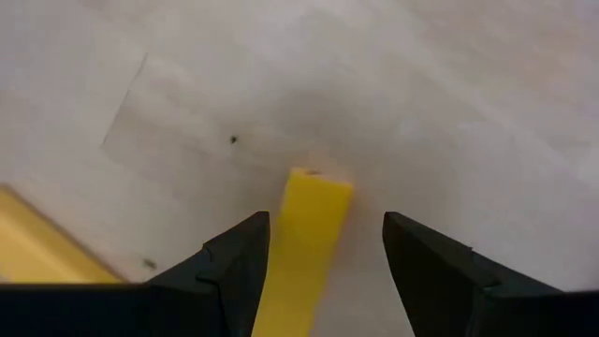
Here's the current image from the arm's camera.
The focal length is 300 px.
what in-plane offset gets the end effector aligned with the small flat yellow wooden block @ (304, 244) in the wrist cam view The offset is 0.9 cm left and 1.3 cm down.
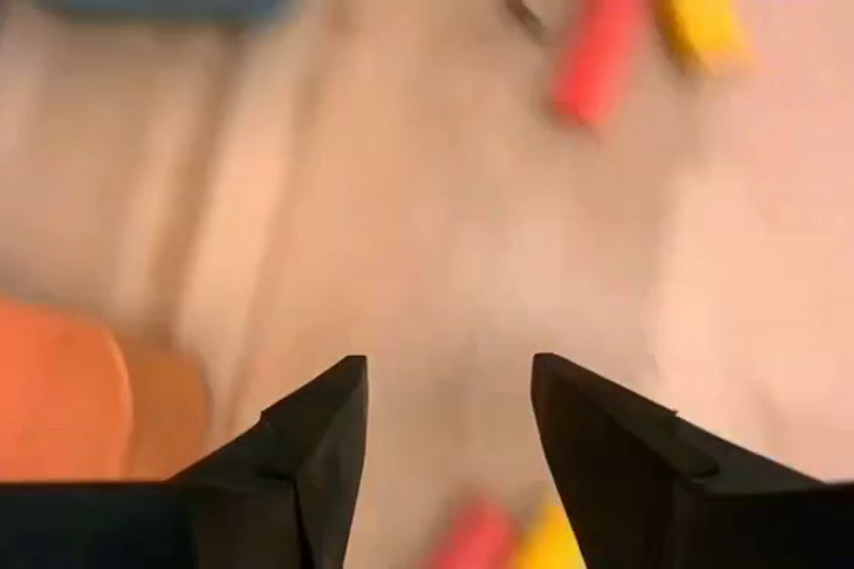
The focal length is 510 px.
what in-plane offset gets the end effector aligned with the orange tray @ (7, 397) in the wrist cam view The offset is 20.4 cm left and 8.1 cm down.
